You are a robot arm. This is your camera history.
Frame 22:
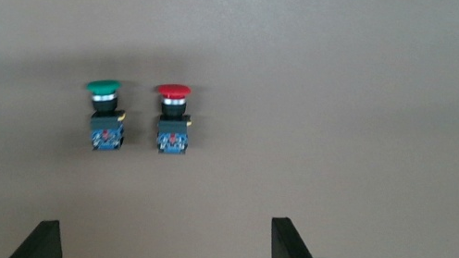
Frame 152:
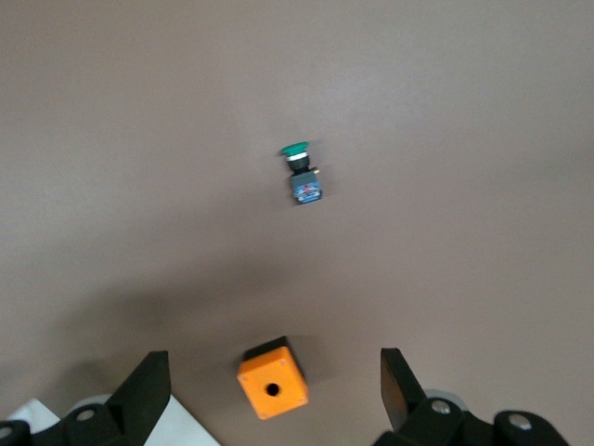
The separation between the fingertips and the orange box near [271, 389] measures 38.6 cm.
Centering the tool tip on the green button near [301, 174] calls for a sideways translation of 1.6 cm to the right.
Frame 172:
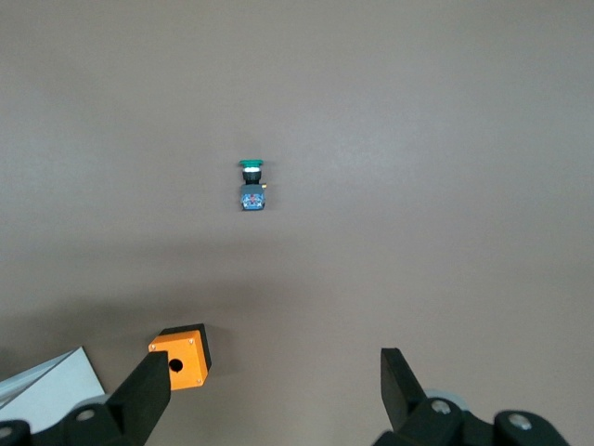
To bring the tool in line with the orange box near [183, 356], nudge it left.
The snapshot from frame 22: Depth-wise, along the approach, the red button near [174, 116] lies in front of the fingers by 25.9 cm.
